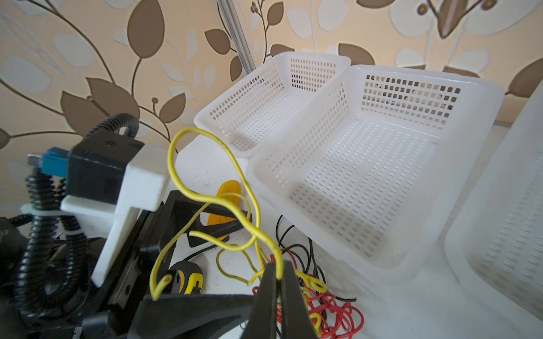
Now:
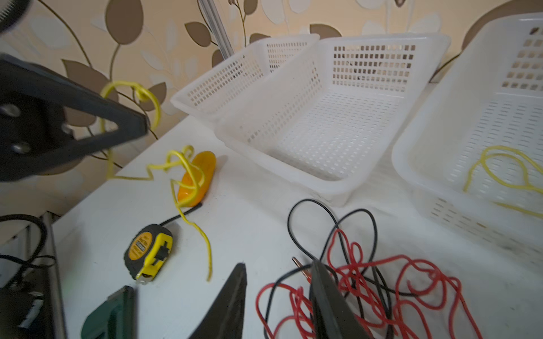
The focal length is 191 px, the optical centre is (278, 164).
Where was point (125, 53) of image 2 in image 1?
[146, 67]
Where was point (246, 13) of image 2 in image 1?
[269, 24]
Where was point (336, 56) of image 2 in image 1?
[368, 84]
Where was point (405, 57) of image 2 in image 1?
[446, 98]
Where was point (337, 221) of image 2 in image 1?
hidden
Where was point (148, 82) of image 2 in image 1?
[167, 95]
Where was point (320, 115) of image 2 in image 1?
[348, 147]
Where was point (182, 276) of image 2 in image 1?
hidden
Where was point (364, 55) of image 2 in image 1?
[399, 88]
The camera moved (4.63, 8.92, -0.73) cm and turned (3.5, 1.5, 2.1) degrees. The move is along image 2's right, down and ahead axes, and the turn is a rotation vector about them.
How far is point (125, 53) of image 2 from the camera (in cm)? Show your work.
Same point in image 1: (146, 67)
Lens distortion: small, but non-square pixels can throw off triangulation
Estimated depth ≈ 54.5 cm
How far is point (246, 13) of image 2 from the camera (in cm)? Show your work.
Same point in image 1: (269, 24)
Lens distortion: small, but non-square pixels can throw off triangulation
Estimated depth ≈ 60.9 cm
